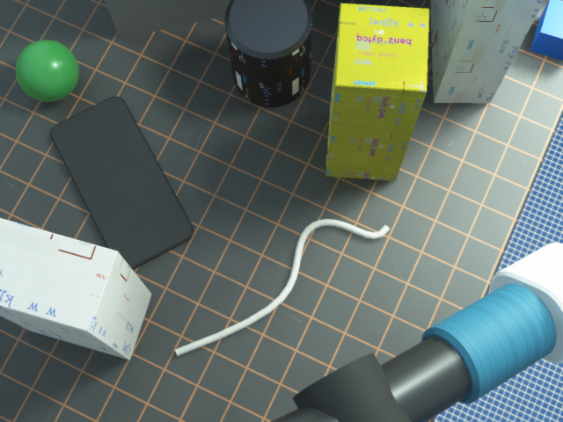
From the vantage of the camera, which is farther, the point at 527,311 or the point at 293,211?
the point at 293,211

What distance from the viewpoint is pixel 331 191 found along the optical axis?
81.8 centimetres

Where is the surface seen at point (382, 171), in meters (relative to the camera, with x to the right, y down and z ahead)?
(0.090, -0.035, 0.798)

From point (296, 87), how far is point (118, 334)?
10.87 inches

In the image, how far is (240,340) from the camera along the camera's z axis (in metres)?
0.780

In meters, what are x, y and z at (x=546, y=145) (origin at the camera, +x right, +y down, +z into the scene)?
(0.247, -0.061, 0.828)

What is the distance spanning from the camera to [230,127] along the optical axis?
0.837 meters

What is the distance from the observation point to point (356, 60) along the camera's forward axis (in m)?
0.635

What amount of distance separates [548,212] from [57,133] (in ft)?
3.347

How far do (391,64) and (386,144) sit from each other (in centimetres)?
11.1

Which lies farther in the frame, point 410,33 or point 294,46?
point 294,46

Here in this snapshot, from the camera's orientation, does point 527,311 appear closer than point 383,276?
Yes

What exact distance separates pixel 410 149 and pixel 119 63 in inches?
11.44

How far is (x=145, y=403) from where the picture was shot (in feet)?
2.514

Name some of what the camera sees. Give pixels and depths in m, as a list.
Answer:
- box (69, 289): 0.631 m
- phone (121, 182): 0.815 m

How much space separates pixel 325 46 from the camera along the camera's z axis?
0.860 m

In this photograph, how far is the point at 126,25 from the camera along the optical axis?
0.843 metres

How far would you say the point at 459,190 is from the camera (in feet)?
2.679
